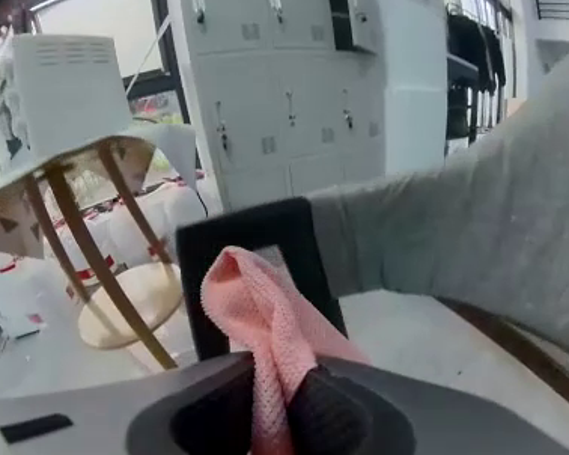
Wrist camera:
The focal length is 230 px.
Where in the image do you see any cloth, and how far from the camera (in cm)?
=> (267, 318), 10.6 centimeters
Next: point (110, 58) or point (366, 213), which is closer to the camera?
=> Point (366, 213).
